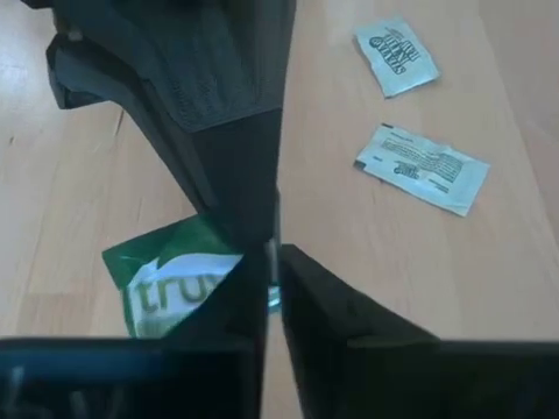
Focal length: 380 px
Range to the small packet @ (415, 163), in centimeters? around 20.6 centimeters
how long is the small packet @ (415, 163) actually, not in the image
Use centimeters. around 6.0 centimeters
